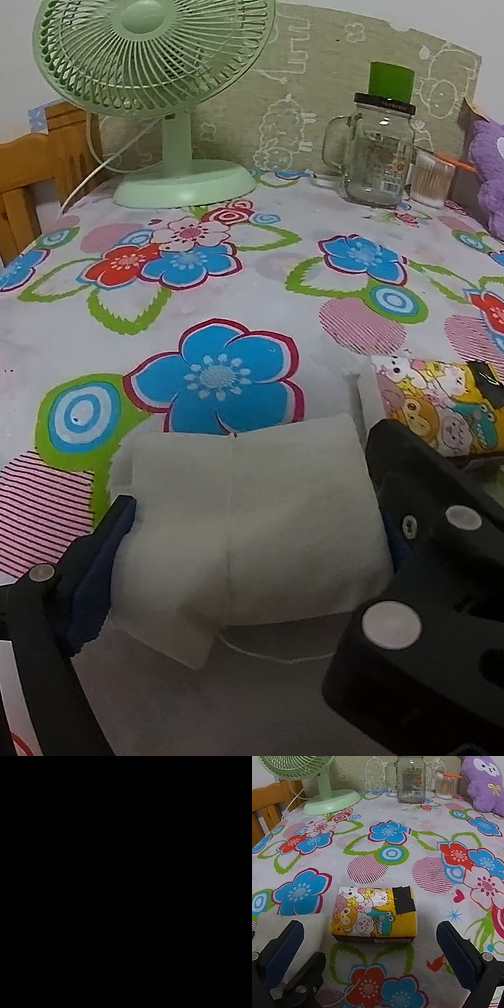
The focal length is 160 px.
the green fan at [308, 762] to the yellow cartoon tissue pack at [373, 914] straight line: 326 mm.
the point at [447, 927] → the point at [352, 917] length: 77 mm.
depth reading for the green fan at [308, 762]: 243 mm.
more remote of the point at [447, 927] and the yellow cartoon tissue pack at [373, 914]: The yellow cartoon tissue pack at [373, 914].
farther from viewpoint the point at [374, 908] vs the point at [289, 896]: The point at [289, 896].
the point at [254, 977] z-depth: 47 mm.
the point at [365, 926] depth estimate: 128 mm.
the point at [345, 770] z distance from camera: 427 mm.
